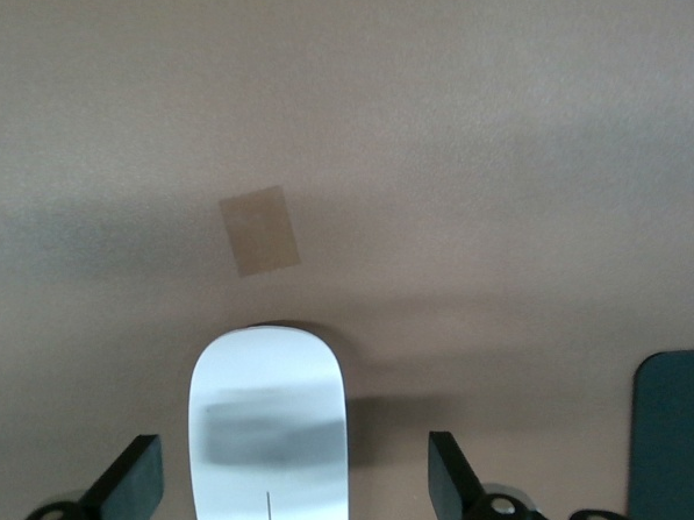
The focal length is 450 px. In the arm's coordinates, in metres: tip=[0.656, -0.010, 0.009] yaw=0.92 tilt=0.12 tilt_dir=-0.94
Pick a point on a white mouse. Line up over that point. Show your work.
White mouse: pixel (270, 429)
Spot straight below the gripper: (297, 441)
Error right in the picture ≈ -0.009 m
Error up in the picture ≈ 0.004 m
Picture right, in the arm's axes = (cos(yaw), sin(yaw)) = (cos(0.92), sin(0.92)) = (0.606, 0.796)
Picture up, in the arm's axes = (-sin(yaw), cos(yaw)) = (-0.796, 0.606)
Move = error right × picture right + error up × picture up = -0.009 × (0.606, 0.796) + 0.004 × (-0.796, 0.606) = (-0.009, -0.005) m
New position = tip + move = (0.656, -0.010) + (-0.009, -0.005) = (0.647, -0.015) m
Distance to move = √((-0.009)² + (-0.005)²) = 0.010 m
Lined up before moving (within 0.02 m)? 0.010 < 0.02, so yes
